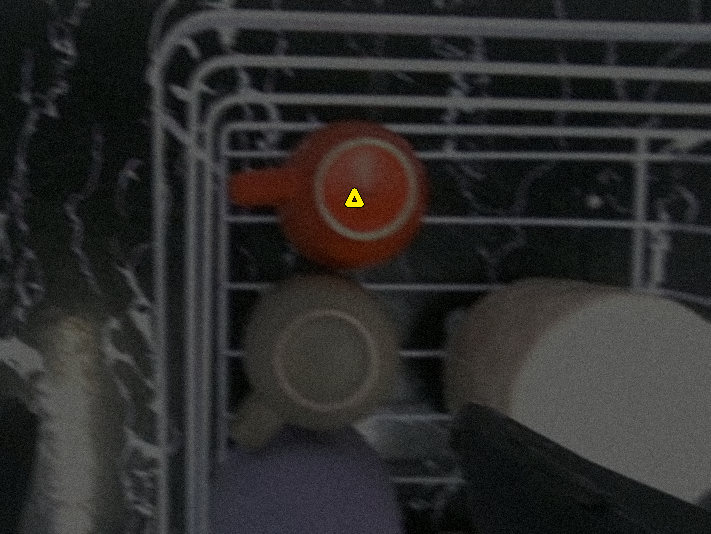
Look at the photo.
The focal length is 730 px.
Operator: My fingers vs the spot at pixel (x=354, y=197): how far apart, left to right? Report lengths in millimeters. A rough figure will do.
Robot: 37 right
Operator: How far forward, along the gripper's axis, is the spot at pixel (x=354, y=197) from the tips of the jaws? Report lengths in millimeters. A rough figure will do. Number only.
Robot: 131
